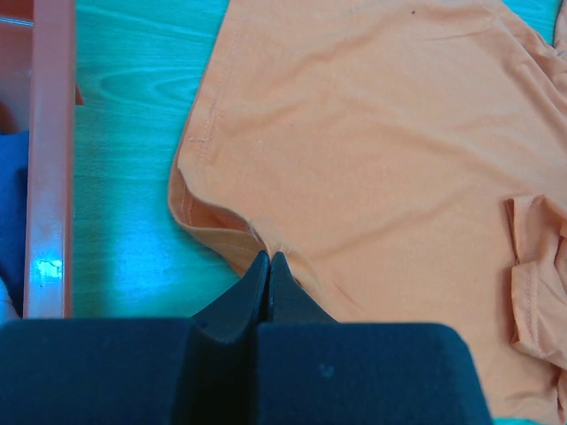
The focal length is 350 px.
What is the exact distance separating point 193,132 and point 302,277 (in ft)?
0.395

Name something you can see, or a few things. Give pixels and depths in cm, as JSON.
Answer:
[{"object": "cloth", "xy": [301, 212], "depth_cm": 24.8}]

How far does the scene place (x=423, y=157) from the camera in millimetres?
303

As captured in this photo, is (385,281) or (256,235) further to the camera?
(385,281)

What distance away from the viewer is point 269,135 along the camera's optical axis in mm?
254

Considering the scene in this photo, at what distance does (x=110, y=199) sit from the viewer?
20.9 cm

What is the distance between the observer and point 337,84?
288 millimetres

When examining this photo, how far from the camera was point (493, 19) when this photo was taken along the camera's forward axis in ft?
1.231

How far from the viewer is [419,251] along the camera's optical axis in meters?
0.278

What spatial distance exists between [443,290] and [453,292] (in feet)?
0.034

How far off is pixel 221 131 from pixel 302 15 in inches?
5.36

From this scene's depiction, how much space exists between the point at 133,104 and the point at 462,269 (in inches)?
11.12

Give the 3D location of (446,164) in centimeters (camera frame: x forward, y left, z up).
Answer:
(31.0, -14.5, 4.7)

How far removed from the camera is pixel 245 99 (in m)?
0.255

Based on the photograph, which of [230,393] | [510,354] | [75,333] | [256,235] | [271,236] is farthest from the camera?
[510,354]

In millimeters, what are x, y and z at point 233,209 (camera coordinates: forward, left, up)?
(208, 31, 4)

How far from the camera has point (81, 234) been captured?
0.654ft

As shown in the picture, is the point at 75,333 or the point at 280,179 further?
the point at 280,179
